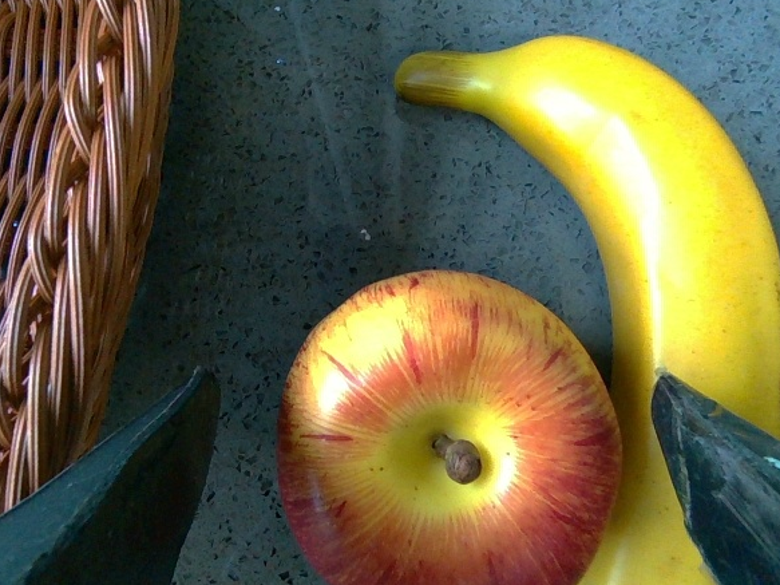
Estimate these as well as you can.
> Does the banana sit sideways between the apple and the image's right edge?
A. no
B. yes
B
> If a tool sweeps the apple rightward in the camera image, does the apple get closer to the banana?
A. no
B. yes
B
> If you convert top-origin pixel y to y-up coordinates using y' = height - y, which has the smaller y', the banana or the apple?
A. the apple
B. the banana
A
